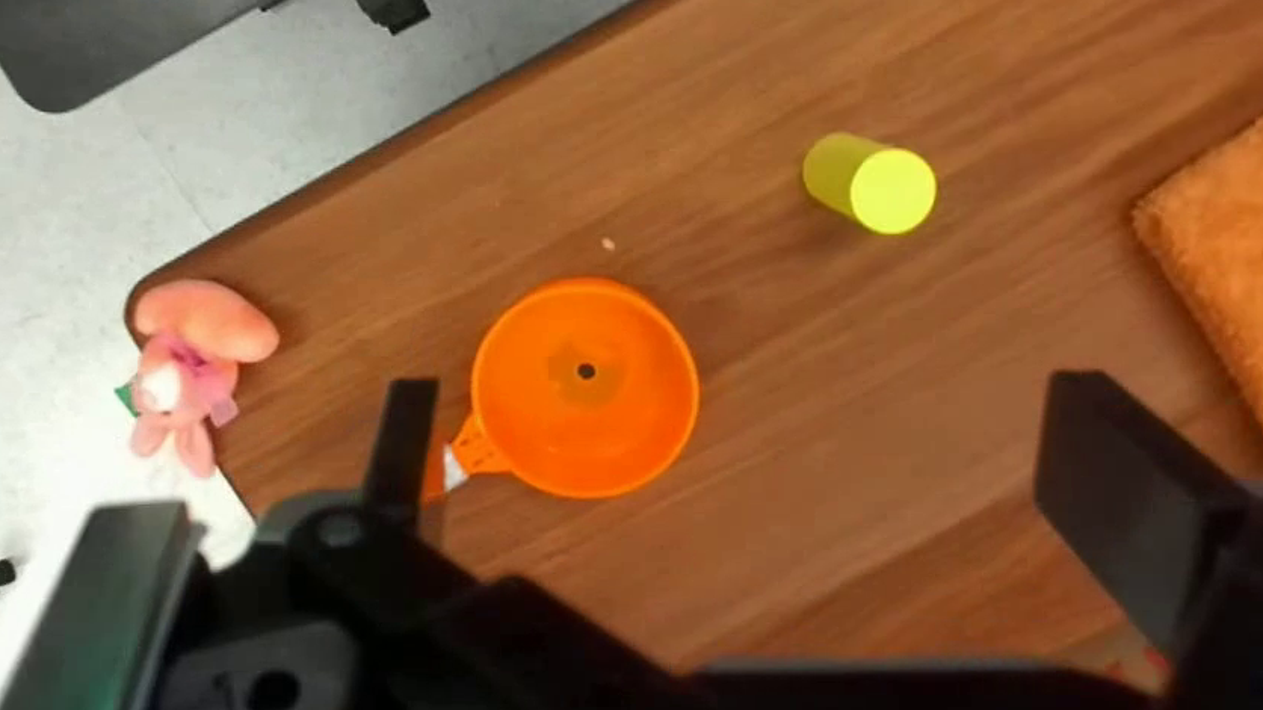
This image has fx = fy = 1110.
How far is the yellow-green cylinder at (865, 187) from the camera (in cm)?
38.9
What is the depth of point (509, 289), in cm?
45.4
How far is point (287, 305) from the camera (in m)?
0.452
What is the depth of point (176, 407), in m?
0.429
